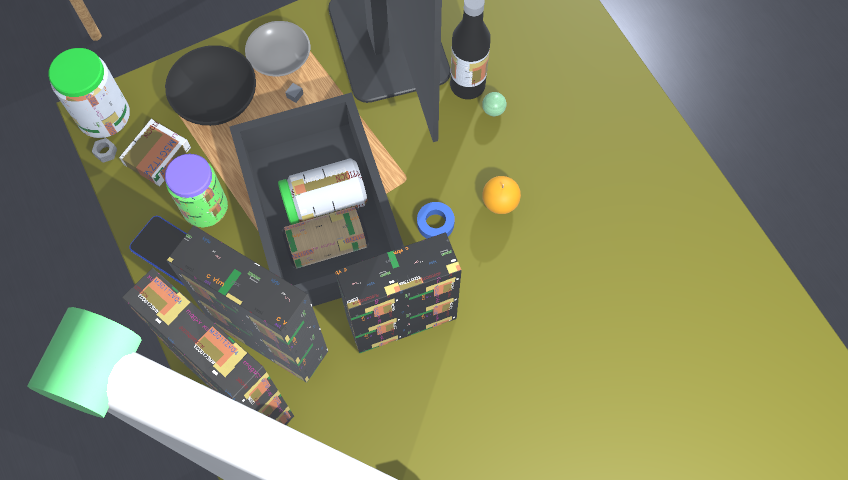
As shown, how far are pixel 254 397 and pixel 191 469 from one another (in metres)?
0.996

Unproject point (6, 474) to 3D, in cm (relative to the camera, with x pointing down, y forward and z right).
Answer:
(51.1, 207.5, -91.0)

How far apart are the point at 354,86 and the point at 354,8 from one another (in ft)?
0.513

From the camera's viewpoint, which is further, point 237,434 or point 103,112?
point 103,112

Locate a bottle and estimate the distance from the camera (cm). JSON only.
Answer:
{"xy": [470, 52], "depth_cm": 146.7}

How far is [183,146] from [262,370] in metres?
0.543

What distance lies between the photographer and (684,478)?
136.2 centimetres

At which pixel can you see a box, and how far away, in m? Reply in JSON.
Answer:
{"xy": [154, 151], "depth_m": 1.528}

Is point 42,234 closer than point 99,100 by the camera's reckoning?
No

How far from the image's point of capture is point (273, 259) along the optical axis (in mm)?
1408

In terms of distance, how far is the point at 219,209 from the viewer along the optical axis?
58.33 inches

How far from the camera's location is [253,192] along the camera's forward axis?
144.9 cm

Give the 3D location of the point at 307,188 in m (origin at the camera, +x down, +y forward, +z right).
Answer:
(-0.078, 1.446, -0.177)

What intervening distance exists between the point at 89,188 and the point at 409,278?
1.361 metres

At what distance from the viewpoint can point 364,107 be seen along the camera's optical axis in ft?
5.219

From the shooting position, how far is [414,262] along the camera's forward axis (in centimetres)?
125.5

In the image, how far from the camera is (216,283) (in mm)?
1189

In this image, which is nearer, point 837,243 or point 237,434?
point 237,434

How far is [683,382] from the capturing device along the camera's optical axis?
141.5 centimetres
